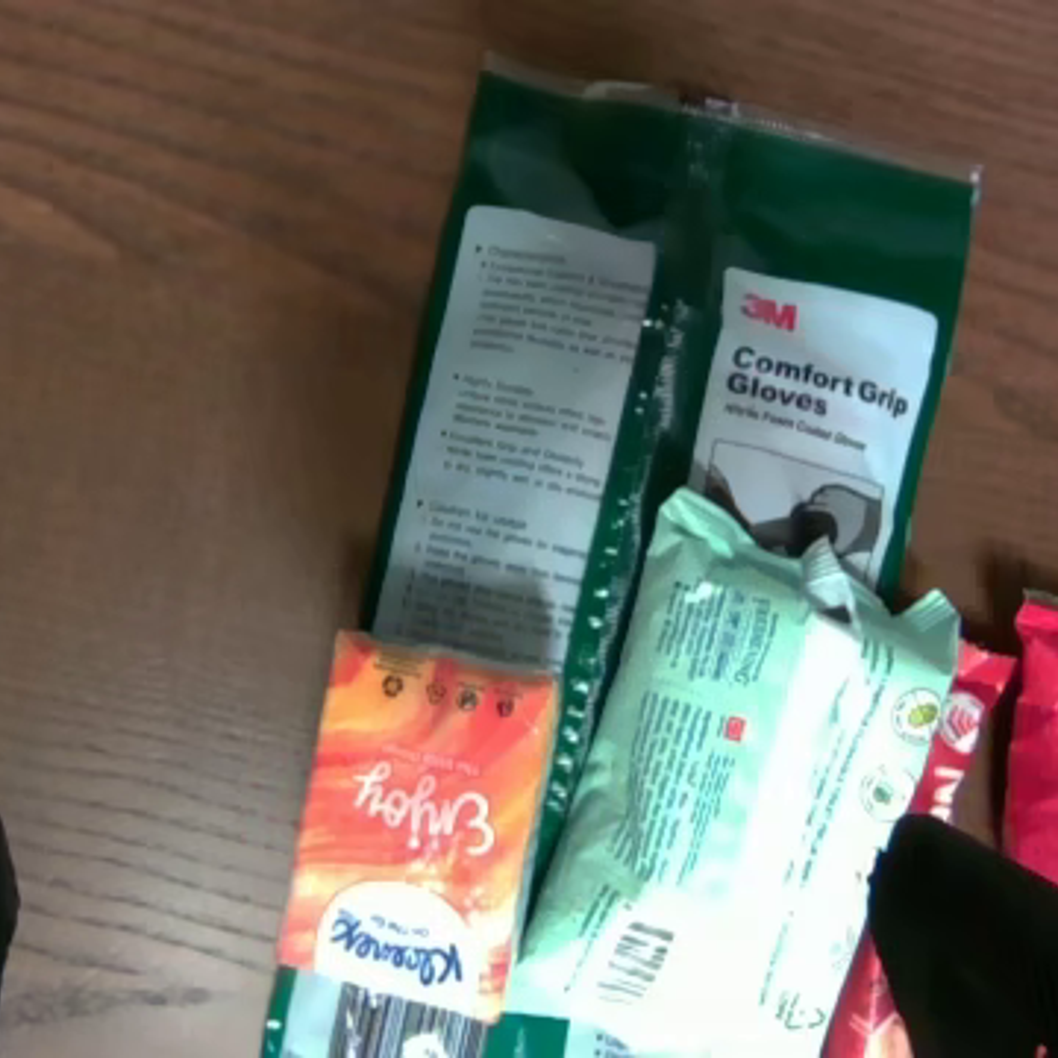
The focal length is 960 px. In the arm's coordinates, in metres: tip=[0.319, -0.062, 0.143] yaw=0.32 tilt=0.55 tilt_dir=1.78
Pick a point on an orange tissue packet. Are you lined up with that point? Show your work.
Orange tissue packet: pixel (439, 724)
Going straight down, the gripper lands at: (395, 733)
Error right in the image ≈ 0.009 m
Error up in the image ≈ 0.002 m
Image right, in the arm's axes = (cos(yaw), sin(yaw)) = (cos(0.32), sin(0.32)) = (0.949, 0.315)
Image up, in the arm's axes = (-sin(yaw), cos(yaw)) = (-0.315, 0.949)
Move = error right × image right + error up × image up = 0.009 × (0.949, 0.315) + 0.002 × (-0.315, 0.949) = (0.008, 0.005) m
New position = tip + move = (0.319, -0.062) + (0.008, 0.005) = (0.327, -0.057) m
Distance to move = √(0.008² + 0.005²) = 0.009 m
Lined up (within 0.02 m)? 0.009 < 0.02, so yes
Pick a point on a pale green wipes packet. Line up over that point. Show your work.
Pale green wipes packet: pixel (777, 689)
Going straight down, the gripper lands at: (395, 733)
Error right in the image ≈ 0.085 m
Error up in the image ≈ 0.010 m
Image right, in the arm's axes = (cos(yaw), sin(yaw)) = (cos(0.32), sin(0.32)) = (0.949, 0.315)
Image up, in the arm's axes = (-sin(yaw), cos(yaw)) = (-0.315, 0.949)
Move = error right × image right + error up × image up = 0.085 × (0.949, 0.315) + 0.010 × (-0.315, 0.949) = (0.078, 0.036) m
New position = tip + move = (0.319, -0.062) + (0.078, 0.036) = (0.397, -0.026) m
Distance to move = √(0.078² + 0.036²) = 0.086 m
Lined up before moving (within 0.02 m)? 0.086 ≥ 0.02, so no
